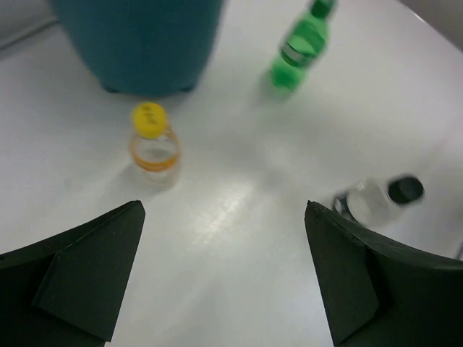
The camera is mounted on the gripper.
<question>Suppose the fingertips of the gripper sit at the origin. Along the camera axes, x right, y down, z forward, where is the bottle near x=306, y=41, in cm?</question>
<answer>[10.6, -20.1, 23.9]</answer>
